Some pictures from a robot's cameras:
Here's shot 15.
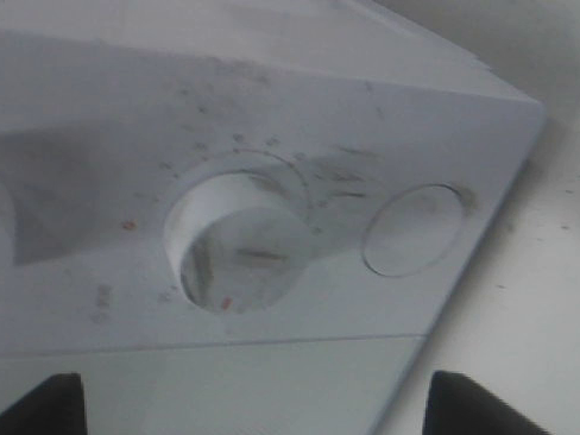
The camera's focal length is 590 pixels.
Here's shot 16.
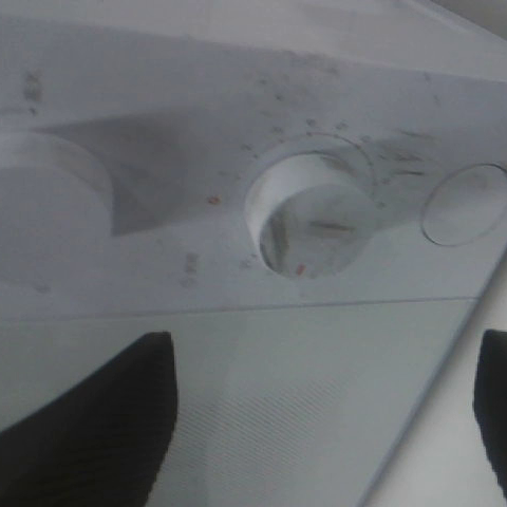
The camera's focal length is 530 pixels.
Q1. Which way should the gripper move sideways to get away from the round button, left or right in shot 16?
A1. left

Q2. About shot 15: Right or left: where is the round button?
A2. right

